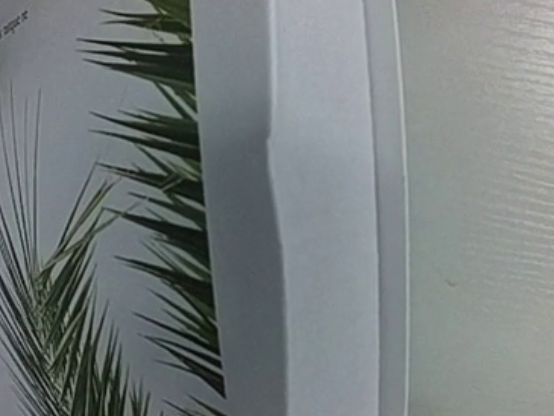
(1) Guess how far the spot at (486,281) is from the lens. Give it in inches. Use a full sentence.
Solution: In camera coordinates, the spot at (486,281) has a depth of 7.3 inches.
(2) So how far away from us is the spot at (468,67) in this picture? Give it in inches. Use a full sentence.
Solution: From where the picture was taken, the spot at (468,67) is about 7.1 inches away.
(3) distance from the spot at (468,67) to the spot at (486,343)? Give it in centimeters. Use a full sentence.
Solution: distance from the spot at (468,67) to the spot at (486,343) is roughly 10.7 centimeters
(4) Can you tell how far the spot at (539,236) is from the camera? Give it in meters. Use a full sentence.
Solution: The distance from the camera to the spot at (539,236) is 0.177 meters.
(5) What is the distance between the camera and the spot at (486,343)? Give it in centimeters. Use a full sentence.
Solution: The depth of the spot at (486,343) is 18.8 centimeters.
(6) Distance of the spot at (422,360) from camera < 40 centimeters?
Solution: Yes.
